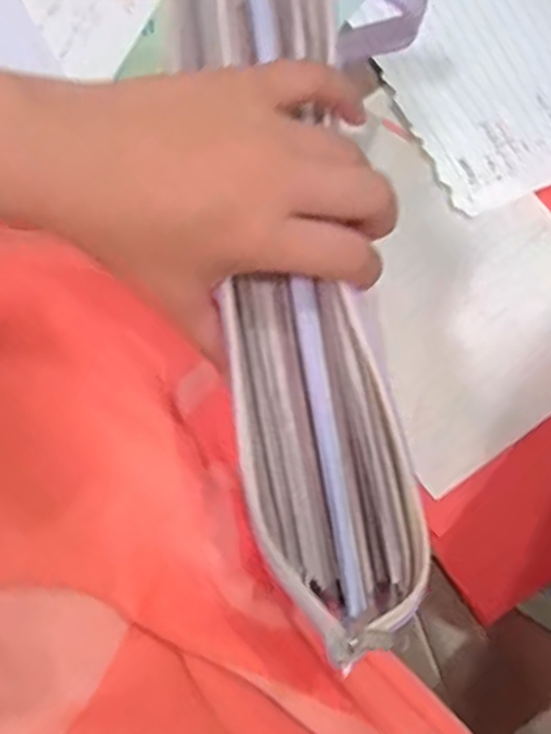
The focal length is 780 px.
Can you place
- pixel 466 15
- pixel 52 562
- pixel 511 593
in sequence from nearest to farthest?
pixel 52 562 < pixel 511 593 < pixel 466 15

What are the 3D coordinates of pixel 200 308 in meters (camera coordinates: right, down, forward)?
(-0.029, -0.023, 0.314)

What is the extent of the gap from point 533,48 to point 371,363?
37.0 centimetres

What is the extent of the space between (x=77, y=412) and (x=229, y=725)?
0.565 feet

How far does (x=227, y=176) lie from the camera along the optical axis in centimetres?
27.9

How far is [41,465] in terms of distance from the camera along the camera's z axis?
37.8 centimetres

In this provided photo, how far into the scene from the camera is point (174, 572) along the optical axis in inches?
15.97

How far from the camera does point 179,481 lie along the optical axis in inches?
15.97

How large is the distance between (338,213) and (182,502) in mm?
186

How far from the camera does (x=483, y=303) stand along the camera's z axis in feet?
1.698

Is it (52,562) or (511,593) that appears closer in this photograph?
(52,562)

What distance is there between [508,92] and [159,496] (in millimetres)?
377

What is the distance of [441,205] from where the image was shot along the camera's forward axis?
1.737 ft

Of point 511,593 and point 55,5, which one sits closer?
point 511,593

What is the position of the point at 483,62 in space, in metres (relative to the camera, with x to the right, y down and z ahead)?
(0.151, -0.220, 0.558)

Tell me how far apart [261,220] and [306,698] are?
250mm

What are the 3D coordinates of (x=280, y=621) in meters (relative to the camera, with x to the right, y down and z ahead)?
(0.003, 0.134, 0.414)

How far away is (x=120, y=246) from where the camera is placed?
0.965 feet

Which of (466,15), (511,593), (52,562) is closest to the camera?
(52,562)

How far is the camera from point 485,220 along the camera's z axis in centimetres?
52.5

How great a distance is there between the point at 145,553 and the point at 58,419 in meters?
0.081

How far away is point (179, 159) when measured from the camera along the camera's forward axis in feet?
0.910
